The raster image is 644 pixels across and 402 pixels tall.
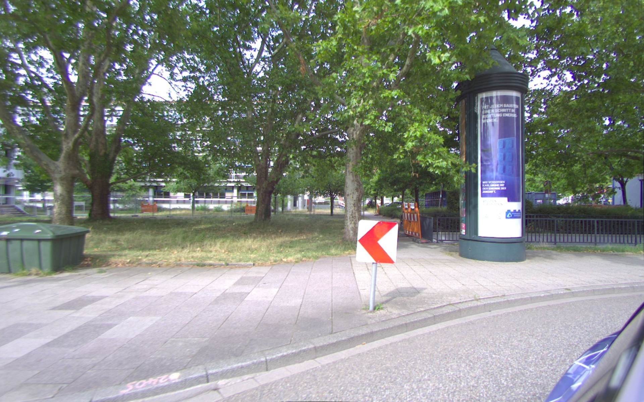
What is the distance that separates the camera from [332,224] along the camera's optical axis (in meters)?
20.1

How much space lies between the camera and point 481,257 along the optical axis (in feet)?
26.4

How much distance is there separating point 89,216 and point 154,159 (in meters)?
5.55

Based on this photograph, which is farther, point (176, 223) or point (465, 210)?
point (176, 223)

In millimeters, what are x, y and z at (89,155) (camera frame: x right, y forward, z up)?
(-13992, 20385, 2433)

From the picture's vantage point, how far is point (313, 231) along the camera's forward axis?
15163 mm

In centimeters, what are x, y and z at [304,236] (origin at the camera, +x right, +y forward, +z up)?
(-56, 1353, -152)

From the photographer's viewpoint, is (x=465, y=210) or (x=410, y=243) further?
(x=410, y=243)

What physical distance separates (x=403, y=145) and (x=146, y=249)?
7.03 m

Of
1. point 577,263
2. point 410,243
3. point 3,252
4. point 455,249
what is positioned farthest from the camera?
point 410,243

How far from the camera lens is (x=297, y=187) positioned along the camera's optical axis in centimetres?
3432

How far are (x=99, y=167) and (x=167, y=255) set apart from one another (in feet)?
52.0

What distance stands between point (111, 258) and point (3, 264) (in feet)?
5.55

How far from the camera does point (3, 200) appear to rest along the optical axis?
117ft

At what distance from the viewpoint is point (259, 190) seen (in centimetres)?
1877

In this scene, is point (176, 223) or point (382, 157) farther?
point (382, 157)

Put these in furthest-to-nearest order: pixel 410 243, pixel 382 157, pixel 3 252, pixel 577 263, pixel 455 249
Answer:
1. pixel 382 157
2. pixel 410 243
3. pixel 455 249
4. pixel 577 263
5. pixel 3 252

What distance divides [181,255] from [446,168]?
241 inches

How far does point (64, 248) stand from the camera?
638 cm

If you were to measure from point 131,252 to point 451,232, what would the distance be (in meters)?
13.5

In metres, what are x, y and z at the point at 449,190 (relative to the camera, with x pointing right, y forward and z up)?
(7.31, 18.40, 0.36)

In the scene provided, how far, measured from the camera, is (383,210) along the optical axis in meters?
39.4

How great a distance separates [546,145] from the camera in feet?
56.1
